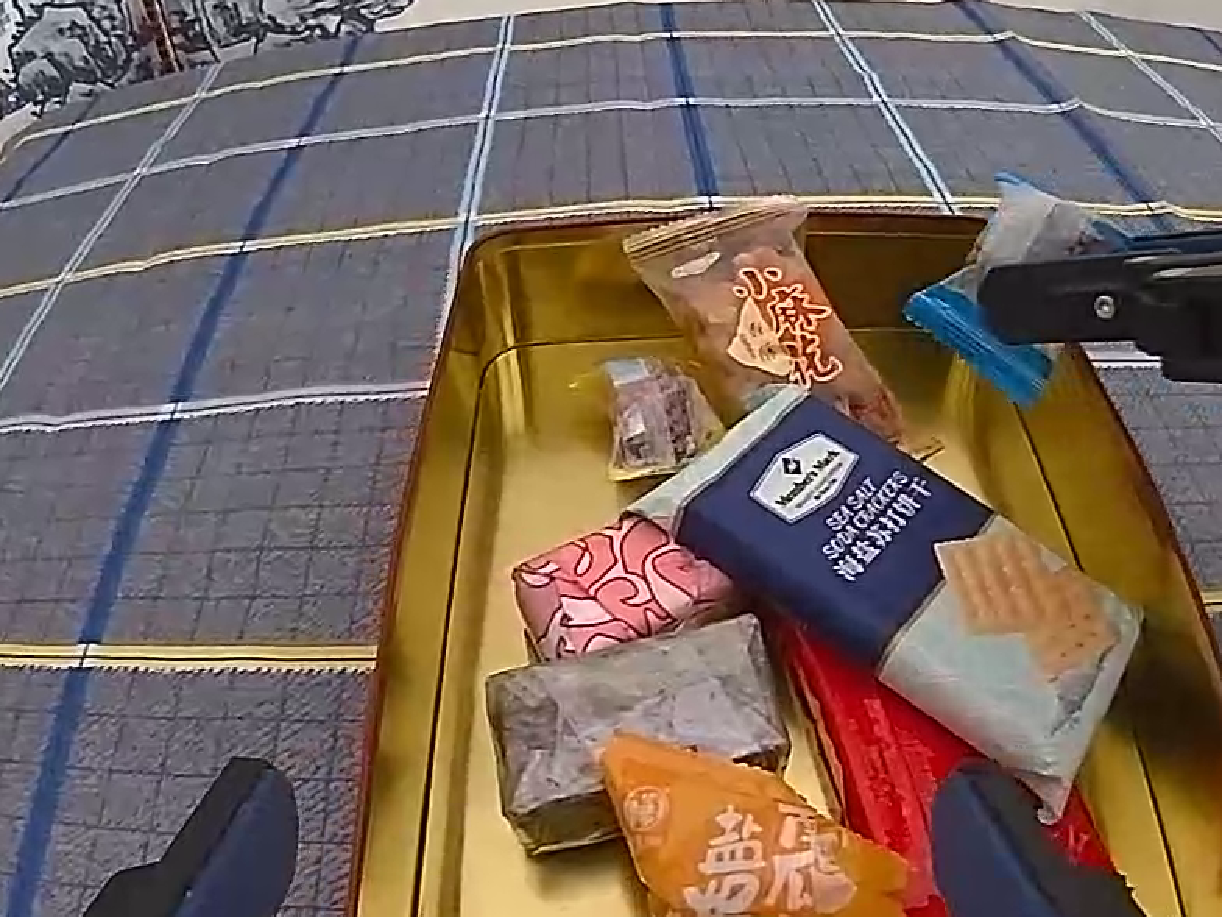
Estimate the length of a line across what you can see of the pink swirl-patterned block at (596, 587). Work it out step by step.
Actual span ≈ 4.4 cm
Opposite edges: (519, 608), (700, 559)
Apparent span = sqrt((700 - 519)^2 + (608 - 559)^2) = 188 px
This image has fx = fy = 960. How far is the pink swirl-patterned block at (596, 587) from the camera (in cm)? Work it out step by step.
Distance = focal length * actual span / apparent span = 960 * 4.4 / 188 = 22.5 cm
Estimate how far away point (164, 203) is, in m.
0.441
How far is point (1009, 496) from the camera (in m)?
0.270
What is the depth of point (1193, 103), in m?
0.466
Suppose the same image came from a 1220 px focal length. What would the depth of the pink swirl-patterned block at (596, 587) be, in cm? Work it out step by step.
Distance = focal length * actual span / apparent span = 1220 * 4.4 / 188 = 28.6 cm
